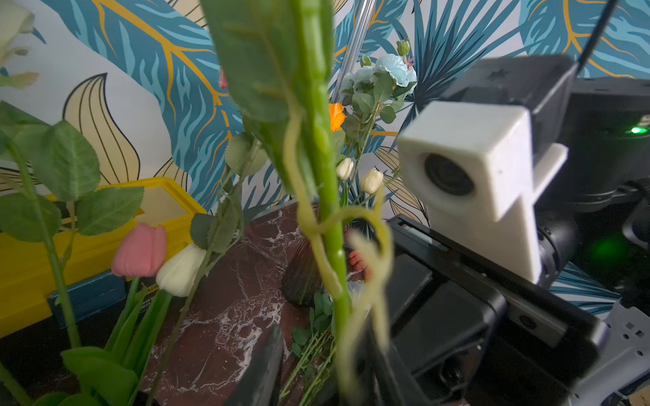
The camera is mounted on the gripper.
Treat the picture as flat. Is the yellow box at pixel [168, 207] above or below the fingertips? The yellow box at pixel [168, 207] appears above the fingertips in the picture.
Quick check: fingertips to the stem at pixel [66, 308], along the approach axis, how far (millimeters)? Something like 59 mm.
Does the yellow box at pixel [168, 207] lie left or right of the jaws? left
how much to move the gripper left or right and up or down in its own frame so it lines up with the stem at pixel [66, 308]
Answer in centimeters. To line the gripper up with the stem at pixel [66, 308] in its own frame, it should move 19.8 cm to the left and 5.9 cm down.
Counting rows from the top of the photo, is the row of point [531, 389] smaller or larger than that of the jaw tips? The row number is larger for point [531, 389].
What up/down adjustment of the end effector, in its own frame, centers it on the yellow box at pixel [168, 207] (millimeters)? The up/down offset of the yellow box at pixel [168, 207] from the tool axis, in the gripper's frame, is 95 mm down.
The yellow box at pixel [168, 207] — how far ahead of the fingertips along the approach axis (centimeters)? 28.1 cm in the pointing direction.
